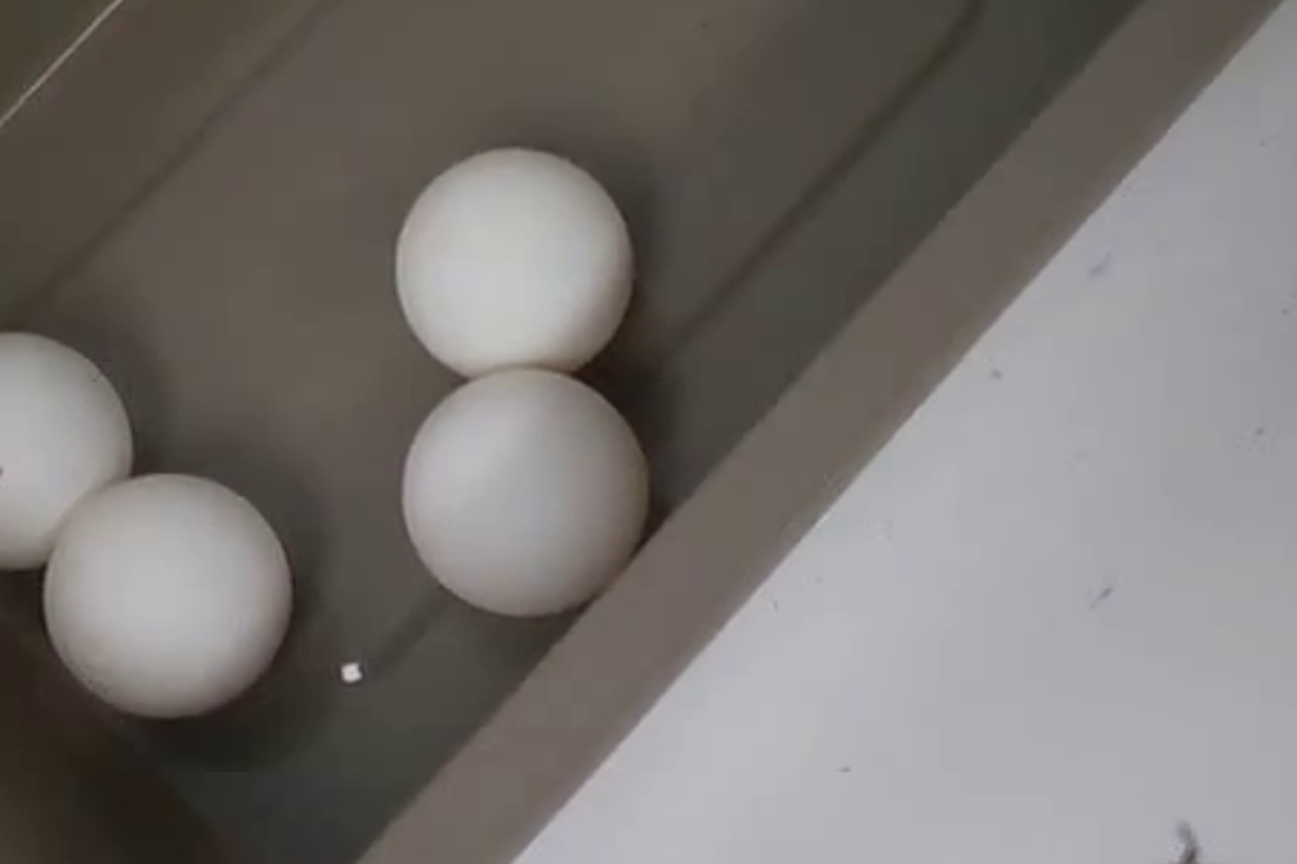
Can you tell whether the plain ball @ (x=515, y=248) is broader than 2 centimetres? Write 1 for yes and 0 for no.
1
